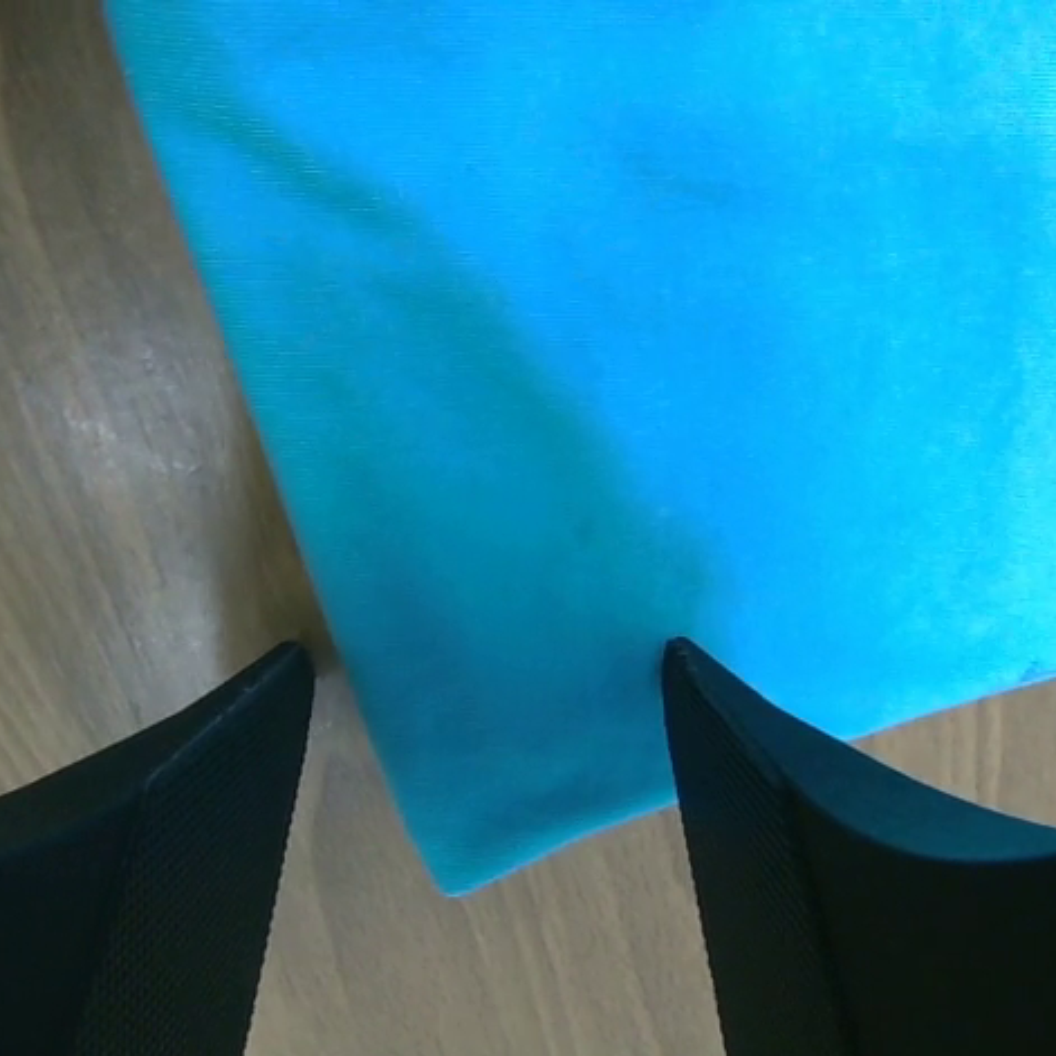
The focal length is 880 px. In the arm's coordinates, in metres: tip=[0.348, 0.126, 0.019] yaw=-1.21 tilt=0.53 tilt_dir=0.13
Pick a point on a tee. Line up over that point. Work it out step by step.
Tee: at (803, 290)
Going straight down, the gripper lands at: (479, 648)
Offset right in the image ≈ 0.052 m
Offset up in the image ≈ 0.058 m
Image right, in the arm's axes = (cos(yaw), sin(yaw)) = (cos(-1.21), sin(-1.21)) = (0.353, -0.936)
Image up, in the arm's axes = (-sin(yaw), cos(yaw)) = (0.936, 0.353)
Move = offset right × image right + offset up × image up = 0.052 × (0.353, -0.936) + 0.058 × (0.936, 0.353) = (0.073, -0.028) m
Target = tip + move = (0.348, 0.126) + (0.073, -0.028) = (0.421, 0.098) m
Length of the move = √(0.073² + (-0.028)²) = 0.078 m
Lined up already (within 0.02 m)? 0.078 ≥ 0.02, so no
